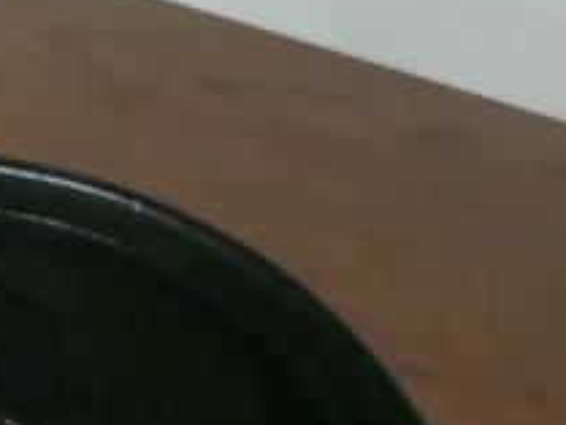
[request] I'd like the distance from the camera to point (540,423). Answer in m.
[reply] Its depth is about 0.362 m.
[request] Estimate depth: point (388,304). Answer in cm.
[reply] It's about 40.2 cm away.
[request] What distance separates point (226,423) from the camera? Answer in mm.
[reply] That's 317 mm.
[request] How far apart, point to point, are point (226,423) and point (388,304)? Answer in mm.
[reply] Looks like 113 mm.
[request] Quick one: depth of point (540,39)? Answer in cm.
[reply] That's 59.6 cm.
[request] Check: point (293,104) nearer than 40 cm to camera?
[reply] Nope.
